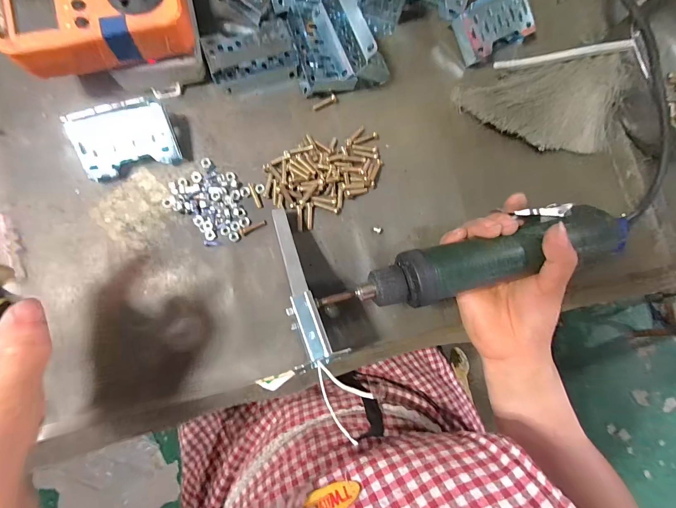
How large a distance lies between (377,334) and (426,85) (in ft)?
0.81

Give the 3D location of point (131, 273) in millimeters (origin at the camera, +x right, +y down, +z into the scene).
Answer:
(-174, 16, 272)

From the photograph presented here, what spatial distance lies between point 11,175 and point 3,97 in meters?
0.07

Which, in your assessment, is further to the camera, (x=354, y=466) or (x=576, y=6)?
(x=576, y=6)

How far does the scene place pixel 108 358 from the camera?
26.6cm

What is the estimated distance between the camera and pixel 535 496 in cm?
18.5

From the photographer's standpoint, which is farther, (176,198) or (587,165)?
(587,165)

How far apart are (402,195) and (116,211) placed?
25.5 centimetres

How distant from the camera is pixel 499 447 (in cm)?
21.4

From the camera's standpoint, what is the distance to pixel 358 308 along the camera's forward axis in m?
0.29

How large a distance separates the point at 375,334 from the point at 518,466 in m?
0.13

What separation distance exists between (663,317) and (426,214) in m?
1.24

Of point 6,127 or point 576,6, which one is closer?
point 6,127

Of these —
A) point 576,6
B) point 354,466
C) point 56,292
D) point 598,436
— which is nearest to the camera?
point 354,466

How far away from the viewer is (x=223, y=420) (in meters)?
0.40

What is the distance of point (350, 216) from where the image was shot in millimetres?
298

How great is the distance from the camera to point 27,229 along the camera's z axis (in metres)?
0.27

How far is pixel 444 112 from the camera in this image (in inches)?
12.31

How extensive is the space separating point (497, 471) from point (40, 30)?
1.378 feet

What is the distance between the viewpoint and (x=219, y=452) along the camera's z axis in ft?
1.24

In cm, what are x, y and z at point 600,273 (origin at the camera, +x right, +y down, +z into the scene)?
(27.9, 2.1, 34.3)

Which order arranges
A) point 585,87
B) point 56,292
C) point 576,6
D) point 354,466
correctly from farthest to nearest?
point 576,6 → point 585,87 → point 56,292 → point 354,466

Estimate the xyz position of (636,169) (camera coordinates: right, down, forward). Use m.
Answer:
(0.306, -0.087, 0.331)
